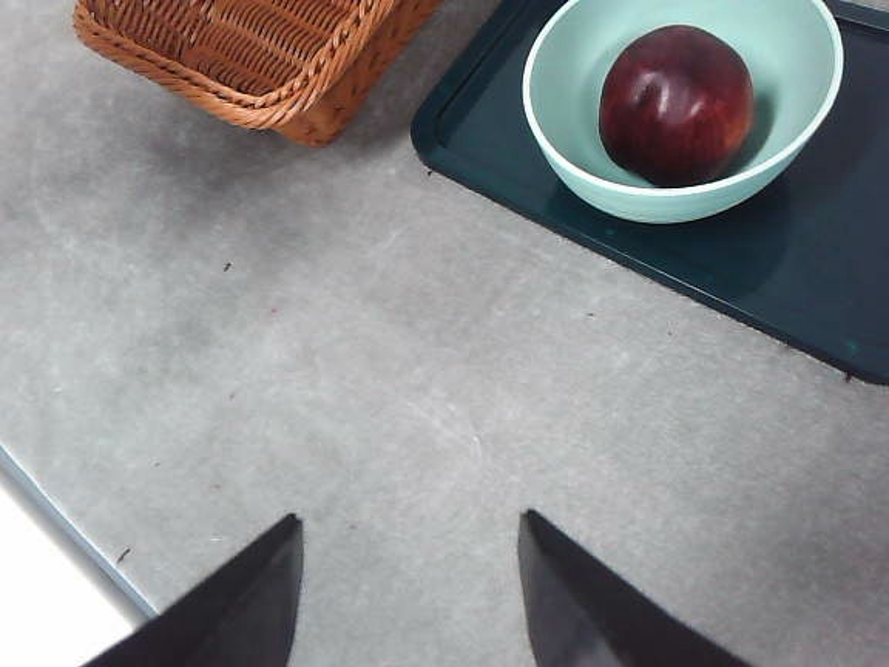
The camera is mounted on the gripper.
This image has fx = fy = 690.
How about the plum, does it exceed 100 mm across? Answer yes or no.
No
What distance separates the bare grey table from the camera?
331 mm
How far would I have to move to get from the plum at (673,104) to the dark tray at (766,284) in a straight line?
85 mm
